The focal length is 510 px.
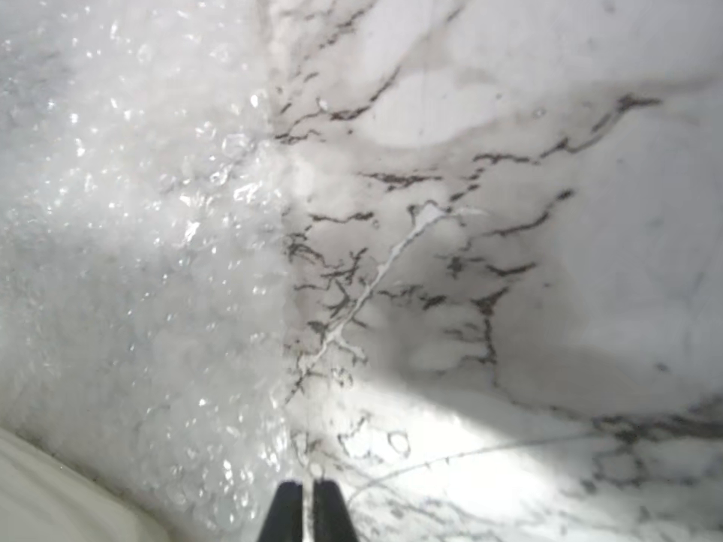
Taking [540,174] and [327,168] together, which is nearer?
[540,174]

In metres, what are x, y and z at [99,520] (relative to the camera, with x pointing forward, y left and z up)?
(0.171, 0.091, -0.079)

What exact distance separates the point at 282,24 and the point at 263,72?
0.037 feet

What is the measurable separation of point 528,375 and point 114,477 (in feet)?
0.569

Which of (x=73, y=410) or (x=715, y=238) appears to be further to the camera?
(x=73, y=410)

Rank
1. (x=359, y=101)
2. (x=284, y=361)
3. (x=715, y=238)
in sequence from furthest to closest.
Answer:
(x=284, y=361)
(x=359, y=101)
(x=715, y=238)

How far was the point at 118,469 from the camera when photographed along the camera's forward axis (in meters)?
0.196

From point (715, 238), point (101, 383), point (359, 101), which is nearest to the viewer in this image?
point (715, 238)

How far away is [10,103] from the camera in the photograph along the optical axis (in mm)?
172

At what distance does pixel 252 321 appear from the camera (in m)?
0.136

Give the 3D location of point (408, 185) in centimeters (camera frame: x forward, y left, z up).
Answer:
(10.3, -0.9, 1.7)

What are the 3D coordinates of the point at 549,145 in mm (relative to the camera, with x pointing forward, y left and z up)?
(88, -31, 20)

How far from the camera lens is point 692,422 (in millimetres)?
90

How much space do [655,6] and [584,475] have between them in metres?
0.076

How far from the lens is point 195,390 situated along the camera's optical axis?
157 millimetres

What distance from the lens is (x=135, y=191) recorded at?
0.481 ft

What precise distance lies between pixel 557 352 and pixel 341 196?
5.1 cm

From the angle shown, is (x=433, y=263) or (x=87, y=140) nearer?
(x=433, y=263)

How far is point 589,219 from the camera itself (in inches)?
3.48

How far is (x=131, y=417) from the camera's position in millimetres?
182

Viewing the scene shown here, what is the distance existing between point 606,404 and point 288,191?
0.075m

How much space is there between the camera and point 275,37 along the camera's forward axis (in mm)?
108
